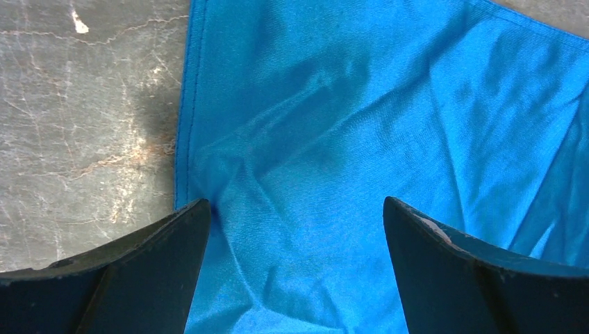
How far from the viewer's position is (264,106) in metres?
0.145

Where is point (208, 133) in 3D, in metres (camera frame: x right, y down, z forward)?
(-0.043, -0.016, 0.142)

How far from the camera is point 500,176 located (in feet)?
0.650

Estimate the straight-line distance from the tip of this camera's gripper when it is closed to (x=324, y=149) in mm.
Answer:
34

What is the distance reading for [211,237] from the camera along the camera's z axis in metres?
0.158

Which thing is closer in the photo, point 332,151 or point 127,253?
point 127,253

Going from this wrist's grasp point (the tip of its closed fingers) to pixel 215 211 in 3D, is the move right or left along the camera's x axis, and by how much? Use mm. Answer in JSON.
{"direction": "left", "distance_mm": 41}

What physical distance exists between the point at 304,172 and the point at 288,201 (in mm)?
18

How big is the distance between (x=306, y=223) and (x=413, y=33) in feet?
0.378

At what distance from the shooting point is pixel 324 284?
0.627ft

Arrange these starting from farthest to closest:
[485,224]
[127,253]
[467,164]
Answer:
[485,224] → [467,164] → [127,253]

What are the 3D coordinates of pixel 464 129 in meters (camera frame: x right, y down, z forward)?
(0.099, -0.023, 0.179)

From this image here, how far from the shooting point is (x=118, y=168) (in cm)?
13.8

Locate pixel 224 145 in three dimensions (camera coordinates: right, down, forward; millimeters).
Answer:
(-36, -11, 145)

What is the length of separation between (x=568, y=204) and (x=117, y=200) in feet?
0.993

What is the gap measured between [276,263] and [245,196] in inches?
1.89

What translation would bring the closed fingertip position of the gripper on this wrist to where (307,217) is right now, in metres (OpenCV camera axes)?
(0.007, 0.010, 0.022)

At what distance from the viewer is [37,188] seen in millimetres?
132

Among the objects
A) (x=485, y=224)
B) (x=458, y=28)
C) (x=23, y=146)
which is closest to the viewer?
(x=23, y=146)

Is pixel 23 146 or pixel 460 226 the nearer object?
pixel 23 146

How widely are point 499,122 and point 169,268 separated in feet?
0.645

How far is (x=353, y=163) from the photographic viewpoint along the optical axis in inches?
6.58

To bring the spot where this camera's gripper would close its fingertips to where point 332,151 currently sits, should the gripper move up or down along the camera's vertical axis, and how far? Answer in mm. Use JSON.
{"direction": "up", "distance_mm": 27}

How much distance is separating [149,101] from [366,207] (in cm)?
12.8

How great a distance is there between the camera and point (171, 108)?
0.443ft

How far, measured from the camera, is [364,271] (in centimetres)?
19.6

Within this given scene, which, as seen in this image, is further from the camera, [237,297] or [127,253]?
[237,297]
